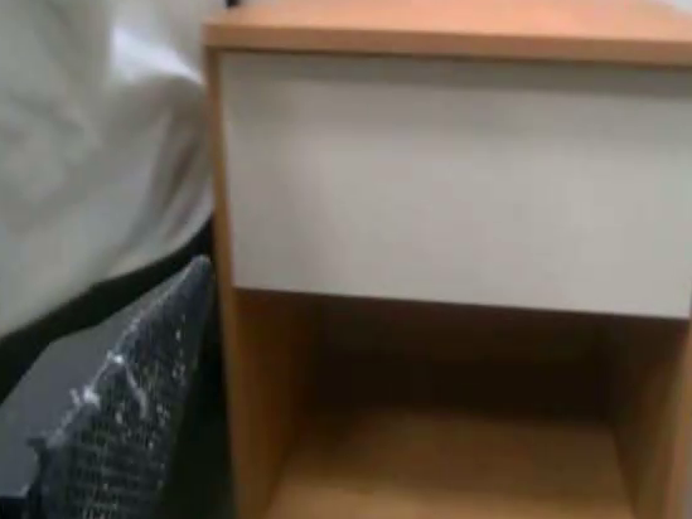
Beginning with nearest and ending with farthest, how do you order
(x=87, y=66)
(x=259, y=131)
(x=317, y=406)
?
(x=87, y=66)
(x=259, y=131)
(x=317, y=406)

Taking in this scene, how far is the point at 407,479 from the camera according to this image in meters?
0.68

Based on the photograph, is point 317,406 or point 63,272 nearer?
point 63,272

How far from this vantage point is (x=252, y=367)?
1.988 ft

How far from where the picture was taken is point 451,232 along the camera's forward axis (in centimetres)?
50.2

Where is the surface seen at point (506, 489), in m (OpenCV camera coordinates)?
(0.173, 0.186, 0.658)

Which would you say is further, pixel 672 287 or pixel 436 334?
pixel 436 334

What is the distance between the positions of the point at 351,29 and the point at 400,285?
0.17 meters

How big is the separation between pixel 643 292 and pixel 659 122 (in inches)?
4.10

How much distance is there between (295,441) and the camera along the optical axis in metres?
0.73

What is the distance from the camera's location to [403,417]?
29.72 inches

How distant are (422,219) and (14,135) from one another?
29.3 cm

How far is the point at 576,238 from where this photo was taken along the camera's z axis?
47.0 cm

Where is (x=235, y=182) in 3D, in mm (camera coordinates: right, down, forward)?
(-92, -50, 531)

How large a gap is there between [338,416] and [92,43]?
486mm

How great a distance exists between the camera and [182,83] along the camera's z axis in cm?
58.3

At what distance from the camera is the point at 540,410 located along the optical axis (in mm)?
756

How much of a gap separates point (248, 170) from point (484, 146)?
0.20 m

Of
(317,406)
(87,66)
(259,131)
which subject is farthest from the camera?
(317,406)

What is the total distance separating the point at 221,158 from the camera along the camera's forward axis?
0.53 metres

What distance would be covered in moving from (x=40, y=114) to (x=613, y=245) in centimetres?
39.5

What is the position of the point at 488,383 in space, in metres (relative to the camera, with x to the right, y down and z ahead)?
(0.188, 0.122, 0.799)

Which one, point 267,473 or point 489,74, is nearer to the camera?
point 489,74
